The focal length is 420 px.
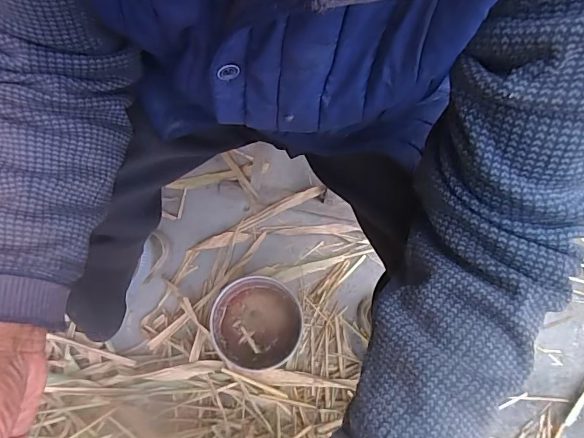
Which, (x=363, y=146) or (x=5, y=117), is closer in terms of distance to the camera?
(x=5, y=117)

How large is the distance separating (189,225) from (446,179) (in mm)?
652

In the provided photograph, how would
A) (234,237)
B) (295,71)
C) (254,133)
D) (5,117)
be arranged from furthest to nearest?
(234,237) → (254,133) → (5,117) → (295,71)

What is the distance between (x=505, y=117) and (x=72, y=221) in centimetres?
29.8

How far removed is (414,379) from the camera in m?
0.261

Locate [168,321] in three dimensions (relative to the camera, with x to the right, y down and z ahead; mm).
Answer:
(-231, 192, 779)

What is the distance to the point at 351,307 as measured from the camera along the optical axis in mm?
829

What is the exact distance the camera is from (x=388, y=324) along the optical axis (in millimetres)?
290

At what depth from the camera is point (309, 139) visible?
0.460m

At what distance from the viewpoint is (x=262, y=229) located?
0.866 m

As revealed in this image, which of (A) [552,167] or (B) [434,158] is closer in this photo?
(A) [552,167]

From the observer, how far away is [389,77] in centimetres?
25.3

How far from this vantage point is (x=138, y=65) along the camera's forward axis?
0.359 meters

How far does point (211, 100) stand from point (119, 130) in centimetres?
10.2

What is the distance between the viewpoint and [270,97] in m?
0.290

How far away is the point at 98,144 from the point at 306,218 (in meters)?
0.583

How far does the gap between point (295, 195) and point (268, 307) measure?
0.767 feet

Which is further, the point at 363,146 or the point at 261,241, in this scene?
the point at 261,241

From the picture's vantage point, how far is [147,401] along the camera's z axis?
2.338 ft

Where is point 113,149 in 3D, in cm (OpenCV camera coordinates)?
(-15.3, -6.0, 35.4)

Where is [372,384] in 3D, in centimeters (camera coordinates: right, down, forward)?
(5.2, 10.7, 27.7)

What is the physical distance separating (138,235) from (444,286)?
357 millimetres

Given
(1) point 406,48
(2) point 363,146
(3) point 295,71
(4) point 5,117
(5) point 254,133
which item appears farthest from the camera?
(5) point 254,133
